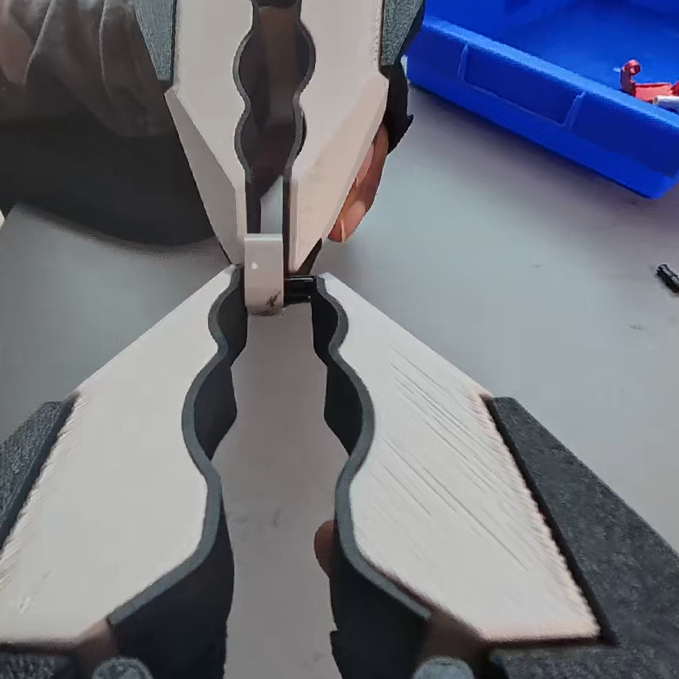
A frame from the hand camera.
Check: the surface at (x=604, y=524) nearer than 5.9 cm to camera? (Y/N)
N
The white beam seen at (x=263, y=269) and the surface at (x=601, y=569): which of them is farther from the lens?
the white beam seen at (x=263, y=269)
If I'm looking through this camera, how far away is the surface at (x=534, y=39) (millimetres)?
499 mm
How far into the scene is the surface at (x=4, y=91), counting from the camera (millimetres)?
344 mm
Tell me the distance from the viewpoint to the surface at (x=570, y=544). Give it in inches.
3.0 in
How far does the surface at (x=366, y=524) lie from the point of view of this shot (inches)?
3.0 in
